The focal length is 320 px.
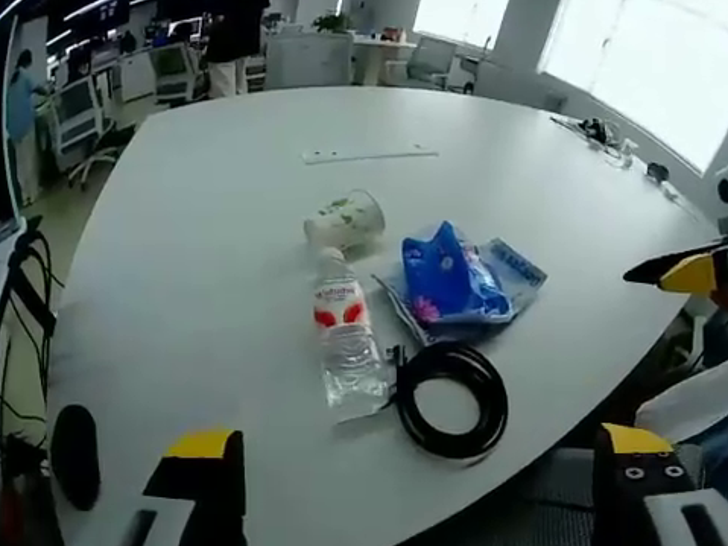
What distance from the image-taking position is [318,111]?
79.5cm

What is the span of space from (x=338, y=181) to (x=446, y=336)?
1.109 feet

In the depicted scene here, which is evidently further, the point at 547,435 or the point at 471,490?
the point at 547,435

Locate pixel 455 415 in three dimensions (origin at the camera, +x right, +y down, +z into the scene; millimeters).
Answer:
(81, 132, 267)

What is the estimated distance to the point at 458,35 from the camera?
2978 millimetres

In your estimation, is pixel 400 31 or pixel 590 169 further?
pixel 400 31

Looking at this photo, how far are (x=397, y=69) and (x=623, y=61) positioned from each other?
2.156 metres

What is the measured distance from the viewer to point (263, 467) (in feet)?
0.732

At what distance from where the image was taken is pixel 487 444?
23.8cm

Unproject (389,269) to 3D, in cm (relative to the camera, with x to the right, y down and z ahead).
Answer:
(3.2, -0.4, 39.6)

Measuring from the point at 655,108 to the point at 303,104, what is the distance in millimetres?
2435

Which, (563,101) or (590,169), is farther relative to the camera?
(563,101)

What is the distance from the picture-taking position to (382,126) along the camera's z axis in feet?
2.445

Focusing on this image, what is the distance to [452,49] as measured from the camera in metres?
2.500

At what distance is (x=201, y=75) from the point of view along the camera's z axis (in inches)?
82.21

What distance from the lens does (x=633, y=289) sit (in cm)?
42.3

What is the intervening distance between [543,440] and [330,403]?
209 millimetres

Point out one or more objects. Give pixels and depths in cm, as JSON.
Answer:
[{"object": "untouched bottle", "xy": [345, 346], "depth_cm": 25.9}]
